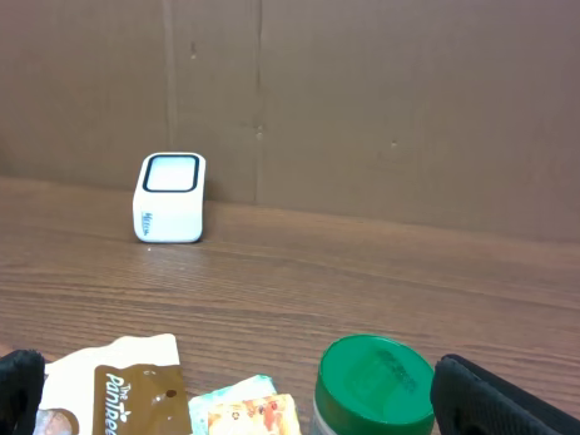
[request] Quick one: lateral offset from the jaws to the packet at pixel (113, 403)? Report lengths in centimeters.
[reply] left 8.7
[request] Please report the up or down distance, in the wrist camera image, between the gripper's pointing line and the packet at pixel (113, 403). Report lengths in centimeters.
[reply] down 15.6
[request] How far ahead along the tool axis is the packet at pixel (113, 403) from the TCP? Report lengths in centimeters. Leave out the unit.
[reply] 12.9
